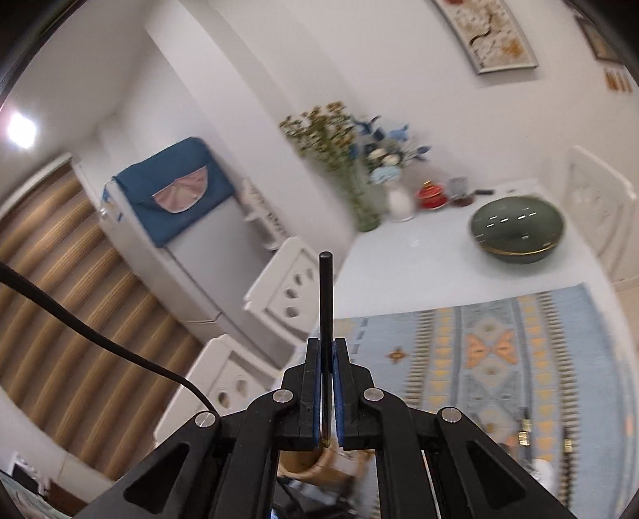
| deeper of the spot at pixel (358, 157) and the spot at pixel (208, 321) | the spot at pixel (208, 321) |
| deeper of the spot at pixel (294, 437) and the spot at pixel (169, 426) | the spot at pixel (169, 426) |
| deeper of the spot at pixel (227, 93) and the spot at pixel (366, 350) | the spot at pixel (227, 93) |
| the spot at pixel (208, 321) → the spot at pixel (227, 93) length | 39.0 inches |
| depth reading for the spot at pixel (397, 136) | 29.5 inches |
| direct distance the spot at pixel (397, 136)–the spot at pixel (358, 157) | 7.2 inches |
